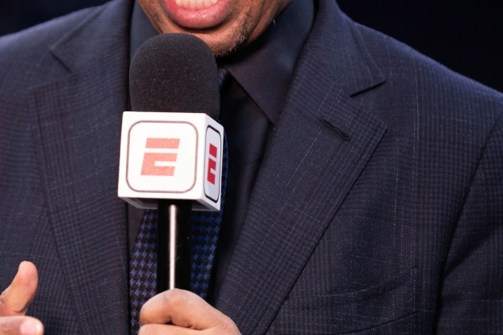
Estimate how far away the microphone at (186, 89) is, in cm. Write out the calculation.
Edges: (177, 33), (162, 291)
True size across the view ≈ 32.8 cm
Apparent size = √((177 − 162)² + (291 − 33)²) = 258 px
Focal length ≈ 2200 px
Distance from the camera = focal length × true size / apparent size = 2200 × 32.8 / 258 = 279.7 cm
